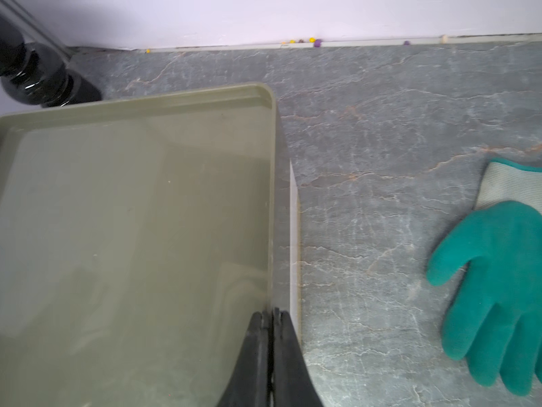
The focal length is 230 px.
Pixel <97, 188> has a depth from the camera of 13.8 cm.
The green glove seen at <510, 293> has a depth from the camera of 23.4 cm.
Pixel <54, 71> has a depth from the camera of 33.4 cm.
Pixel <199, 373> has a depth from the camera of 10.6 cm.
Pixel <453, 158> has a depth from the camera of 29.0 cm.
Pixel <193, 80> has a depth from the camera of 40.8 cm.
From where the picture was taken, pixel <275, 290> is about 9.0 cm away.
